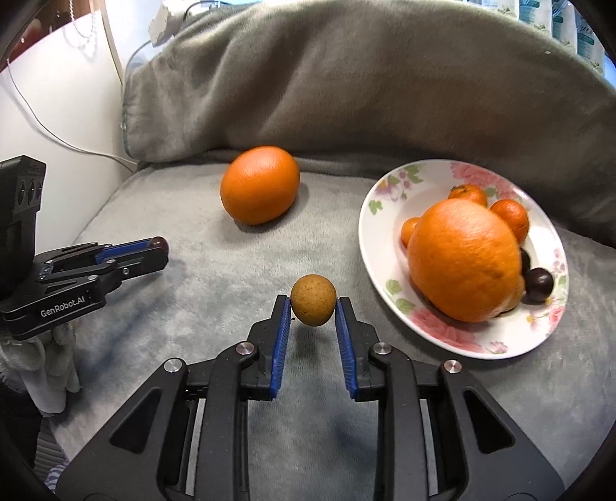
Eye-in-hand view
### What's the z-distance of the point at column 353, row 343 from the camera?
8.1 centimeters

### The point at column 276, row 319 and the point at column 272, row 249: which of them is farther from the lens?
the point at column 272, row 249

### distance from the point at column 374, row 163 to the point at column 272, row 249?
13.8 centimeters

### How far does the camera sit from the point at column 253, row 74?
18.6 centimeters

### How much more distant than the point at column 360, row 332 is the point at column 374, row 163?
14.4 centimeters

